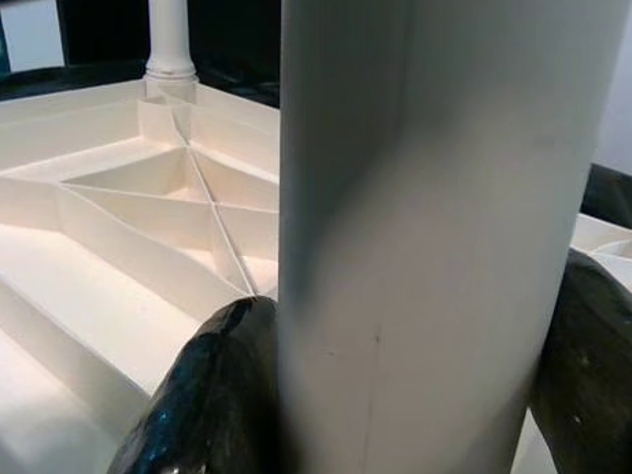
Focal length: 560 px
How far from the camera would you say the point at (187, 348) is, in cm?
I'd estimate 7.7 cm.

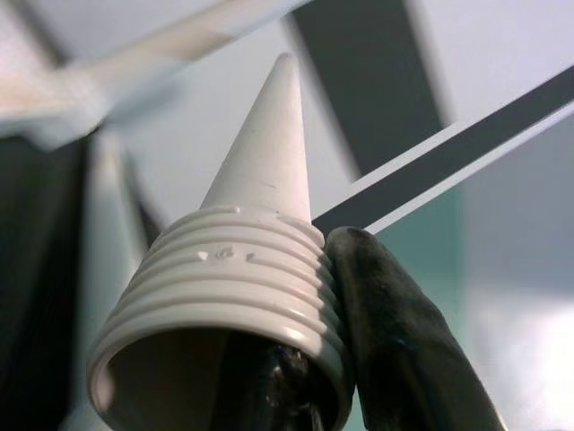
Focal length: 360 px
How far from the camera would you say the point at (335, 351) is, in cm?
I'd estimate 6.2 cm.

